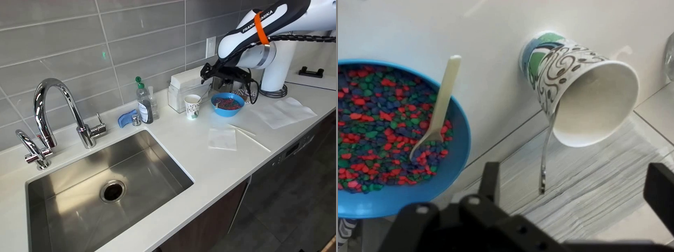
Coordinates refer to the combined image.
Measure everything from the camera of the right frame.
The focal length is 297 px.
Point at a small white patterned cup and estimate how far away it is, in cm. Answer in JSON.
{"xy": [557, 66], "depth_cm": 25.9}
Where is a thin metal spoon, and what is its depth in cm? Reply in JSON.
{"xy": [544, 158], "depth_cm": 37.2}
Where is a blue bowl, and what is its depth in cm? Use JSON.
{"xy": [357, 208], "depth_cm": 30.6}
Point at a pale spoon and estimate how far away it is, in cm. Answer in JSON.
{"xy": [441, 101], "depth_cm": 25.0}
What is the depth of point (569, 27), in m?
0.33
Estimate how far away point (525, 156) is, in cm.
39.7
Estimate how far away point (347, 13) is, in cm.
24.6
